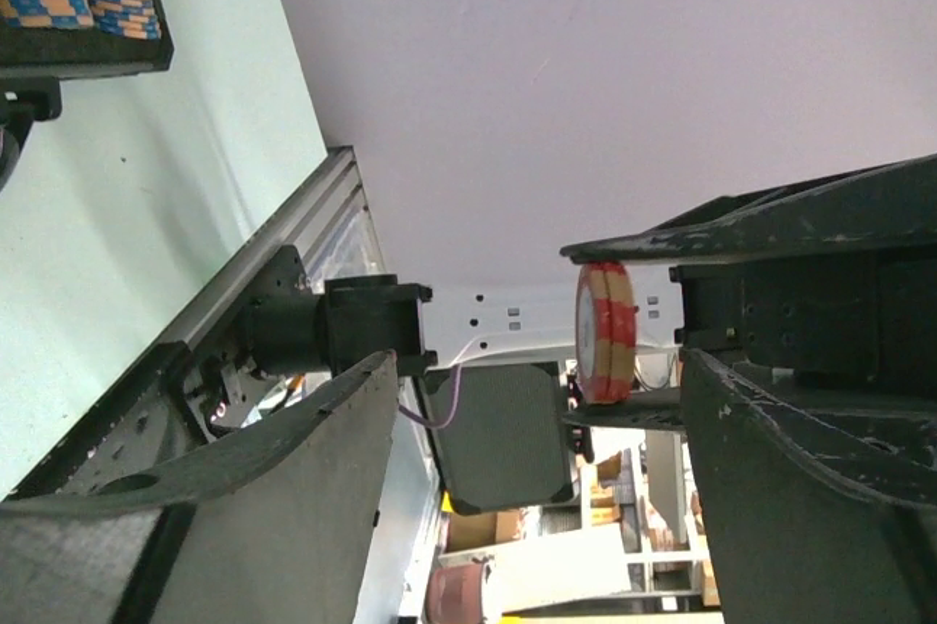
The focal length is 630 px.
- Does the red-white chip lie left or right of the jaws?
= right
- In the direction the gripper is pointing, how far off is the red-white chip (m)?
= 0.016
